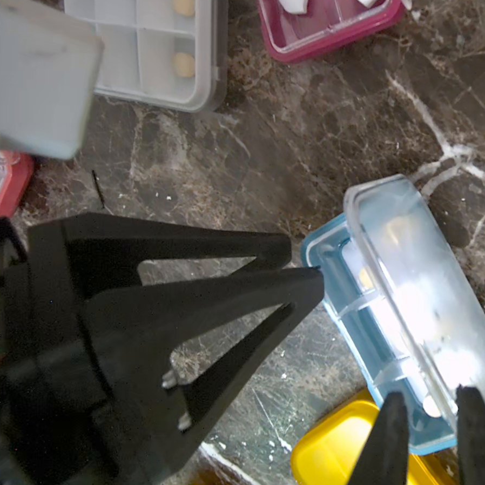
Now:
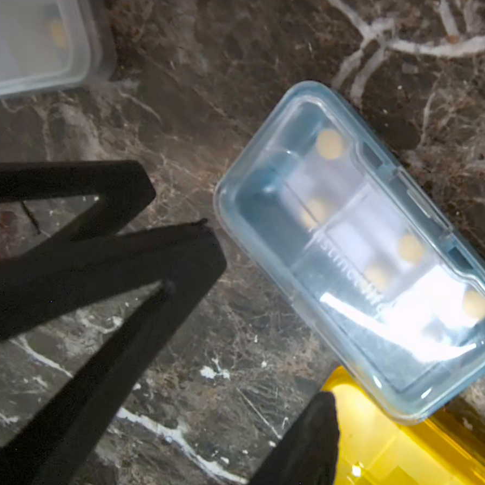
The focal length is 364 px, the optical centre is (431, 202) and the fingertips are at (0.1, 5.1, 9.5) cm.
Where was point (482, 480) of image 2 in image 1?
out of view
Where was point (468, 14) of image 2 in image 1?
out of view
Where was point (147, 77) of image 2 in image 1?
[247, 119]
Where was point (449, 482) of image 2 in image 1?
out of view
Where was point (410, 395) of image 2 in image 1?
[412, 439]
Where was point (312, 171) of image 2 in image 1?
[381, 245]
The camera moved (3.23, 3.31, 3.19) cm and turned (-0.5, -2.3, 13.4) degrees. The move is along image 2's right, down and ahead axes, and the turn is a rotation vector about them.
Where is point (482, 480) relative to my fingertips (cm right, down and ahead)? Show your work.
In image 1: out of view, so can't triangulate
Depth ≈ 14.8 cm
Right of the camera ≈ 2.1 cm
Down from the camera ≈ 10.6 cm
From the fingertips = (right, down, depth) - fingertips = (2.1, 10.6, 14.8) - (0.1, 5.1, 9.5) = (2.0, 5.5, 5.3) cm
If I closed now, would that point be between the fingertips? no
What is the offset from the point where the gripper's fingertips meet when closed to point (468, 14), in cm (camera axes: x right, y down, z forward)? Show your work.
In image 1: out of view, so can't triangulate
Depth ≈ 12.3 cm
Right of the camera ≈ 1.2 cm
Down from the camera ≈ -5.9 cm
From the fingertips = (right, down, depth) - fingertips = (1.2, -5.9, 12.3) - (0.1, 5.1, 9.5) = (1.1, -11.0, 2.8) cm
If I closed now, would that point be between the fingertips? no
